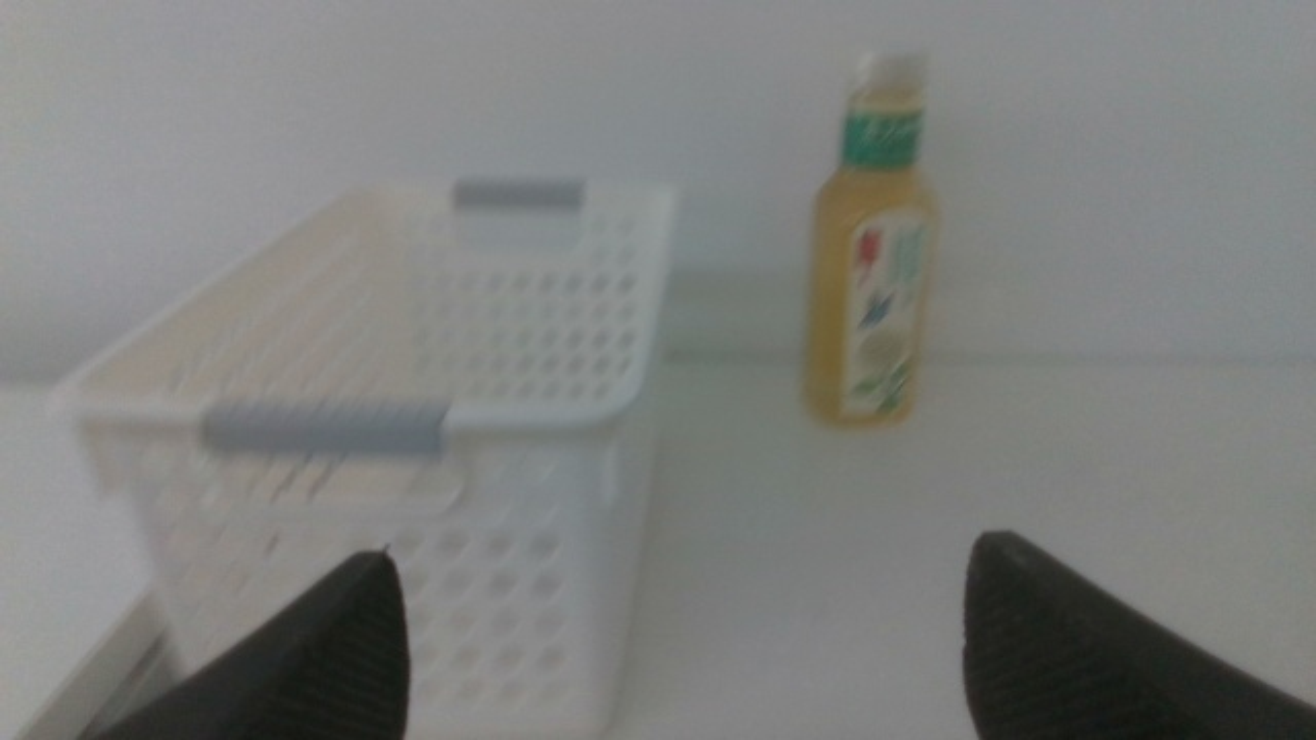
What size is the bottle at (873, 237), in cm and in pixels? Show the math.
Actual size ≈ 20.3 cm
Opposite edges: (860, 424), (887, 57)
Size in the image = sqrt((887 - 860)^2 + (424 - 57)^2) = 368 px
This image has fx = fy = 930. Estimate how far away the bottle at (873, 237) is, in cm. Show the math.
Distance = focal length * actual size / size in the image = 930 * 20.3 / 368 = 51.3 cm
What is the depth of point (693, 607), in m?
0.413
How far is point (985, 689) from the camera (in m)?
0.113
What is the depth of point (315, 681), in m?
0.090
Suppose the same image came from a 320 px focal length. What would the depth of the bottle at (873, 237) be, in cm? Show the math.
Distance = focal length * actual size / size in the image = 320 * 20.3 / 368 = 17.7 cm
